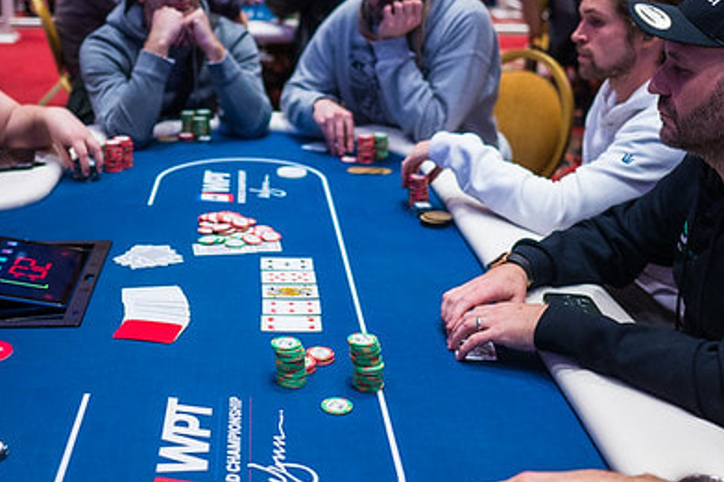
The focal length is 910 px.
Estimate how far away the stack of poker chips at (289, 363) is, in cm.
137.7
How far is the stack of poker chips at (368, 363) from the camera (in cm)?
138.4
